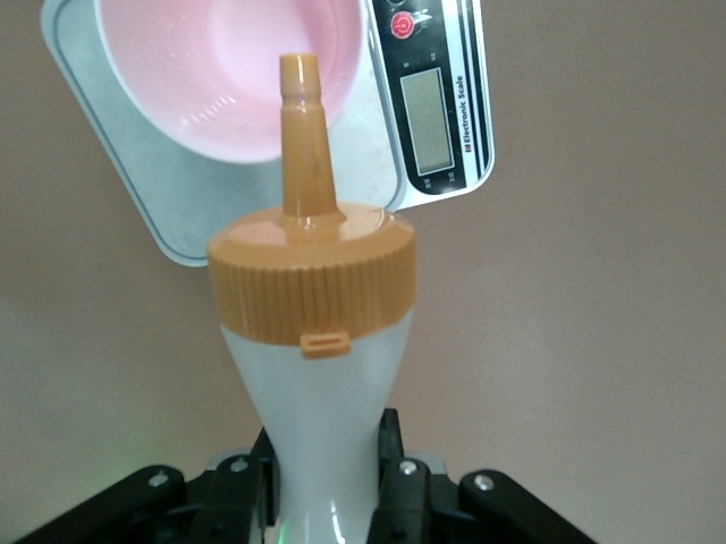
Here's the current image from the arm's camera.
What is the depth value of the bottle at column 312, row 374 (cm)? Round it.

9 centimeters, roughly.

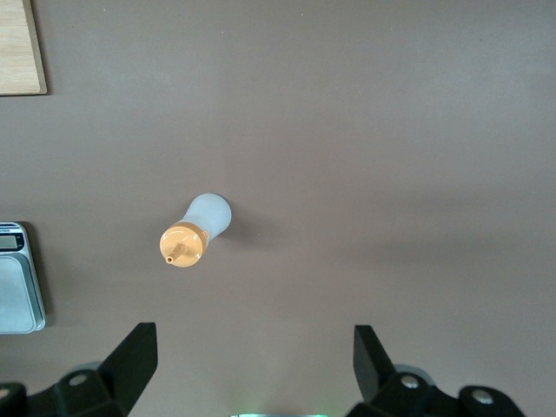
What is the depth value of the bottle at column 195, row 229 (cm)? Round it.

41 centimeters, roughly.

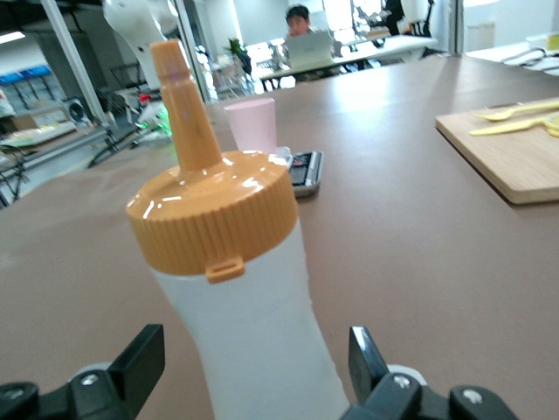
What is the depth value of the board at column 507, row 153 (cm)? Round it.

42 centimeters, roughly.

